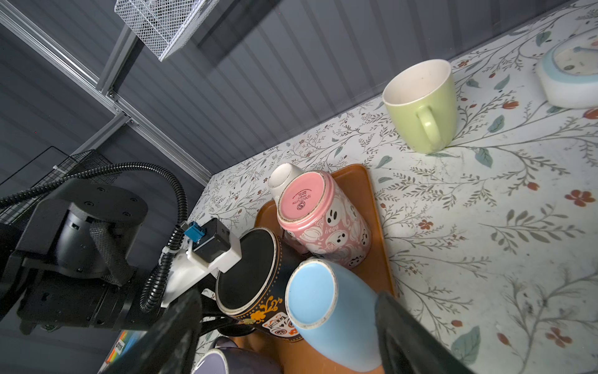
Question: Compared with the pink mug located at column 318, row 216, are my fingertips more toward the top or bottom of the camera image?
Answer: Bottom

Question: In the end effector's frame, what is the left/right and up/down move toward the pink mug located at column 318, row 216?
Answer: Right by 1.4 inches and down by 1.9 inches

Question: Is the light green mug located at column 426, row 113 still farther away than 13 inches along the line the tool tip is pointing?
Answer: No

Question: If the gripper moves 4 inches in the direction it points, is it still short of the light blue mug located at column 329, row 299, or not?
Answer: No

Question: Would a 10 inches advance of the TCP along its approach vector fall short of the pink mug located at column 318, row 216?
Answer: No

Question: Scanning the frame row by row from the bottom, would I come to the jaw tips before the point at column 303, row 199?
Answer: Yes

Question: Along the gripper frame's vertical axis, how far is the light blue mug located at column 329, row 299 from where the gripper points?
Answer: Down by 3.0 inches

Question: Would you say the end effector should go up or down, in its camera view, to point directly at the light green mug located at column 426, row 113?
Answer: Up

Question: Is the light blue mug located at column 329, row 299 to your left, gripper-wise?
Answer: No

